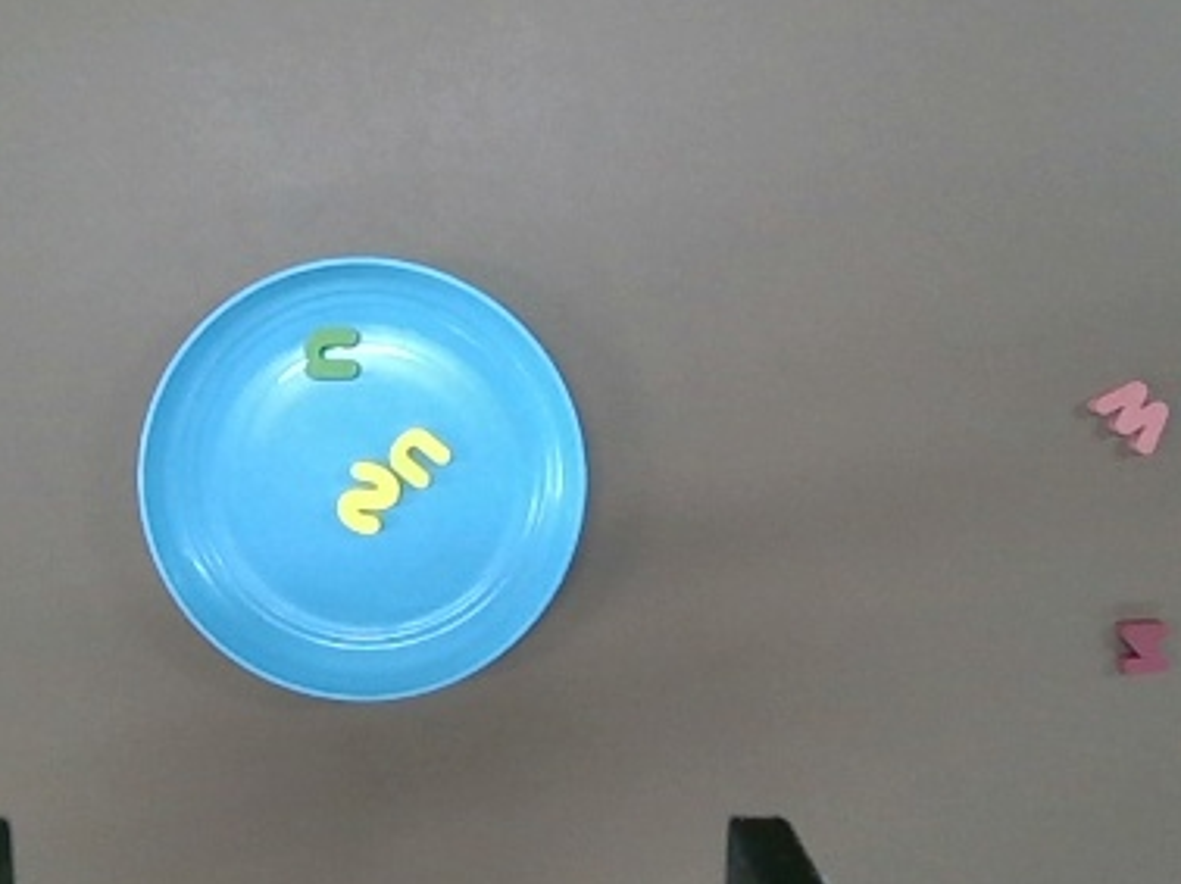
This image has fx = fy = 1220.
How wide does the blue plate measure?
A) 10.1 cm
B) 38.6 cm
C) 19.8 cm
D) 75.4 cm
C

